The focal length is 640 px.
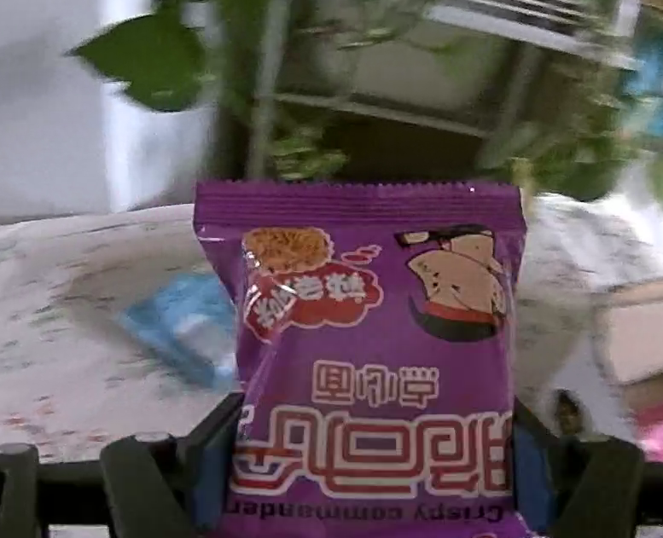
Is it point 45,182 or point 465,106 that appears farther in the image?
point 465,106

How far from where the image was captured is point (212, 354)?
0.303 meters

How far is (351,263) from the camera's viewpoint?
0.473 feet

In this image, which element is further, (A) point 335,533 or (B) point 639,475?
(A) point 335,533

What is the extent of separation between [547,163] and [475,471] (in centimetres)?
30.5

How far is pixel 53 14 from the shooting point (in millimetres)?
289

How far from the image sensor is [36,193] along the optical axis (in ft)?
1.220

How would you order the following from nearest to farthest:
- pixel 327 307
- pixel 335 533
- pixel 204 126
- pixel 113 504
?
pixel 113 504 < pixel 335 533 < pixel 327 307 < pixel 204 126

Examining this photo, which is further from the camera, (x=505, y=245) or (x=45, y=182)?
(x=45, y=182)

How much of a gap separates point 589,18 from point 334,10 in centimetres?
16.2

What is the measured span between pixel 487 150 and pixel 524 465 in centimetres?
55.2

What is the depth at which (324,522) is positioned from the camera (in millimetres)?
116

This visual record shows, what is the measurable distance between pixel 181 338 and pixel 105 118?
0.132m

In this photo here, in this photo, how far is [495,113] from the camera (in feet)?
2.027

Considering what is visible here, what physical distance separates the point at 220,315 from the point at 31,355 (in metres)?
0.102

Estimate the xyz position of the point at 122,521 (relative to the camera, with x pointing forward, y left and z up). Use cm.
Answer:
(7.5, 2.8, -3.3)

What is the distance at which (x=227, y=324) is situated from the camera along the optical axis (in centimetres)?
31.6

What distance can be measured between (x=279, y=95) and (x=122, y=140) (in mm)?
281

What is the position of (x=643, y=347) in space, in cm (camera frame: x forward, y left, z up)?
(29.0, -15.6, -4.0)

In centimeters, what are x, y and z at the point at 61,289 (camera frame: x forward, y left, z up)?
(33.9, 15.4, -1.2)

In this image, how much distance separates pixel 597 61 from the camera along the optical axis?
319 millimetres

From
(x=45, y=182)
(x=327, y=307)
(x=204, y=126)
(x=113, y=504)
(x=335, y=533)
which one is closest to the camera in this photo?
(x=113, y=504)

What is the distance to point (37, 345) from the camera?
30.6cm
